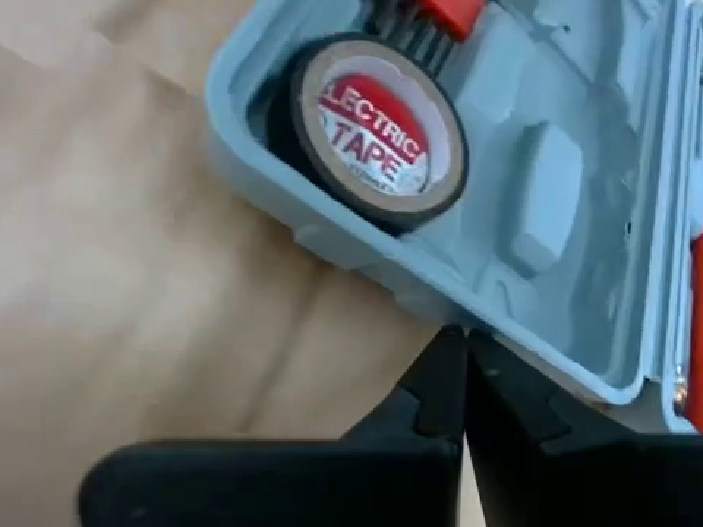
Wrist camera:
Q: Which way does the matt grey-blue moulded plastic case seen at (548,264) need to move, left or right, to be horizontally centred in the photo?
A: left
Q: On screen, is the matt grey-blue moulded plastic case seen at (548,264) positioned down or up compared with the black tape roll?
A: down
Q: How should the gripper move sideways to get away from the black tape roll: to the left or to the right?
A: right
